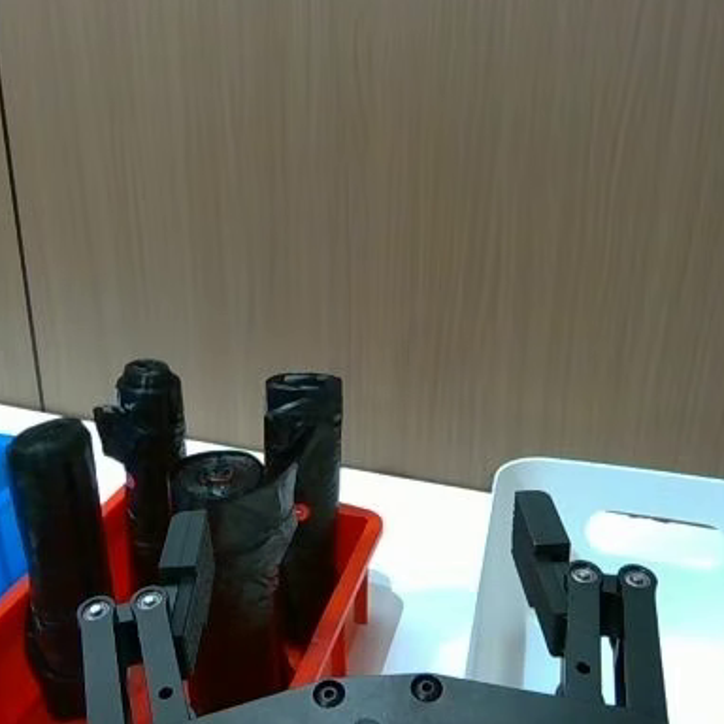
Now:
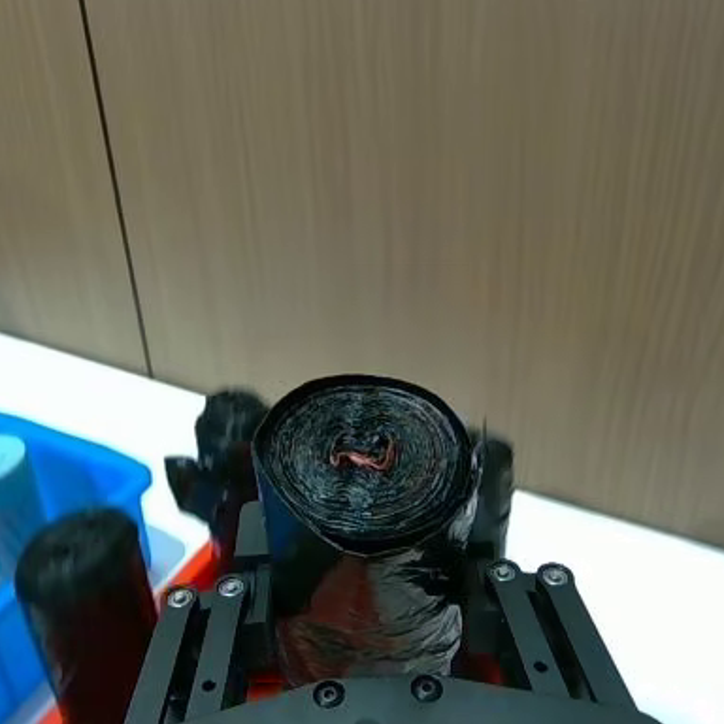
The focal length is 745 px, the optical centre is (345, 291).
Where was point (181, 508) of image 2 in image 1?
[105, 451]
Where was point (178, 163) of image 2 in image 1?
[79, 221]
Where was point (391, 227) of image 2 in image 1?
[253, 264]
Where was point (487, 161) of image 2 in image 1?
[322, 211]
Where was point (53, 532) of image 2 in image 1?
[28, 430]
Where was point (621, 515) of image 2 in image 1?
[434, 479]
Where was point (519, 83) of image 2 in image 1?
[342, 156]
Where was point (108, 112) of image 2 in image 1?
[19, 181]
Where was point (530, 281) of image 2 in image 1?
[357, 299]
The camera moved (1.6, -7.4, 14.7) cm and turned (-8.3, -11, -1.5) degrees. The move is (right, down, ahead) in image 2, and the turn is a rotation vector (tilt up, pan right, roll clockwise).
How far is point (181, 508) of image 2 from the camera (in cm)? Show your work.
In image 1: (105, 451)
Lens distortion: small
Without the rotation = (105, 451) rotated by (8.3, 11, 1.5) degrees = (256, 332)
Parallax in y = 332 - 508 = -176 px
Pixels from centre = 332 - 291 = 41 px
Depth = (focal length · move down - pixels from centre · move ahead) / parallax = (745 · (-7.4) - 41 · 14.7) / (-176) = (-5513 - 602.7) / (-176) = -6115.7 / (-176) = 34.7 cm
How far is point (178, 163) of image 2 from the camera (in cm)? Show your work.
In image 1: (79, 221)
Lens distortion: small
Without the rotation = (79, 221) rotated by (8.3, 11, 1.5) degrees = (231, 111)
Parallax in x = 231 - 178 = 53 px
Pixels from centre = 231 - 345 = -114 px
Depth = (focal length · move right - pixels from centre · move ahead) / parallax = (745 · 1.6 - (-114) · 14.7) / 53 = (1192 - (-1675.8)) / 53 = 2867.8 / 53 = 54.1 cm
